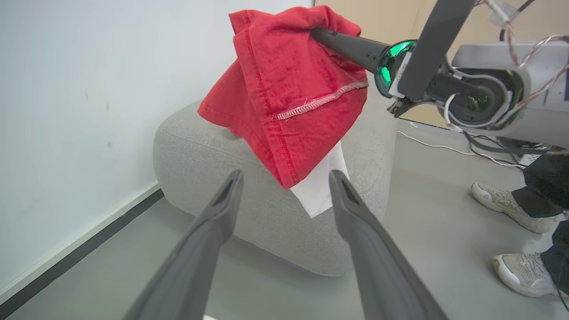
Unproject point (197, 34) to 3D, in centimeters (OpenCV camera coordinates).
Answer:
(-27.8, -42.8, 66.7)

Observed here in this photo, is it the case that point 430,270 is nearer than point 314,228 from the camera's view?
No

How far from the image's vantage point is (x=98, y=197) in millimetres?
543

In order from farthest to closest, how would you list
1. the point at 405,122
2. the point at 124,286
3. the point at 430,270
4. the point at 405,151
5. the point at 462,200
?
the point at 405,122 > the point at 405,151 > the point at 462,200 > the point at 430,270 > the point at 124,286

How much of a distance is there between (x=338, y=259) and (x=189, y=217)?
0.48m

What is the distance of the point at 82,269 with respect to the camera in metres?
0.52

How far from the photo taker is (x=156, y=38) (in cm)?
55.6

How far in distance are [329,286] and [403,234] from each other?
0.32 metres

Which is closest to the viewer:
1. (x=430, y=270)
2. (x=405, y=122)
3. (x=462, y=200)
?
(x=430, y=270)

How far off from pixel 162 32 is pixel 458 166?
1.33 metres

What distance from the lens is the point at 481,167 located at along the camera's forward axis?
1.04m

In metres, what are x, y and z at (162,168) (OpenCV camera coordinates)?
(-0.299, -0.002, 0.517)

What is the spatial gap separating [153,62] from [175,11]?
15.7 cm

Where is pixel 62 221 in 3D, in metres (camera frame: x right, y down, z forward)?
(-0.529, 0.122, 0.478)

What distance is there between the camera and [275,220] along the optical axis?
0.43m

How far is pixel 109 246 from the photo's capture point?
1.899 ft

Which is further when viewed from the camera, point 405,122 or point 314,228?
point 405,122

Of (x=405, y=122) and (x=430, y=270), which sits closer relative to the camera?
(x=430, y=270)

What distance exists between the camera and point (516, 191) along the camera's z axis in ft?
2.46

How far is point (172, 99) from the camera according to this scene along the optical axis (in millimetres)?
660

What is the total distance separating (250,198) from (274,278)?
0.853 ft

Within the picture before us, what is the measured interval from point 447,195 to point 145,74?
3.739 ft

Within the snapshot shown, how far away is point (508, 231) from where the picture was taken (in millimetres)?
727
